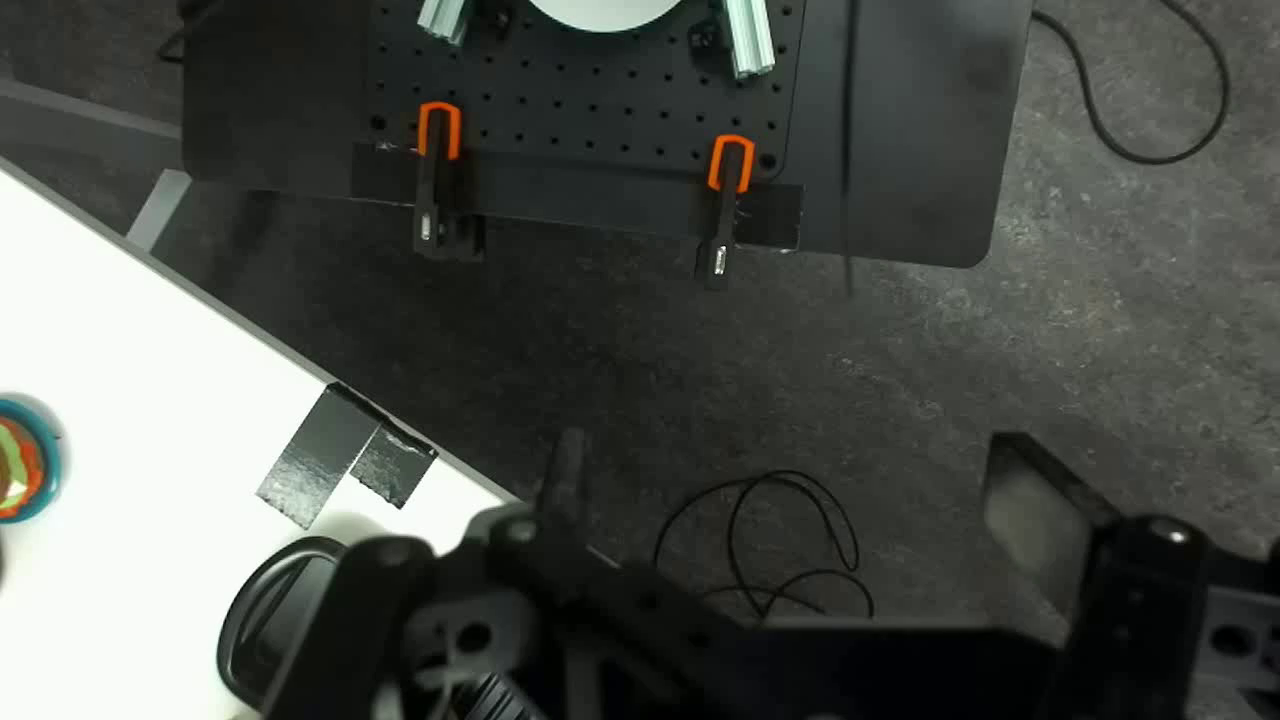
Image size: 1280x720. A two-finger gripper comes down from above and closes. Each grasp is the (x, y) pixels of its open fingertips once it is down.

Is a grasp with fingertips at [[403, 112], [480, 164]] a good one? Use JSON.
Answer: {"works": true}

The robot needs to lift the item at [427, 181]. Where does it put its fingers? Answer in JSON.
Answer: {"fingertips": [[414, 181], [467, 186]]}

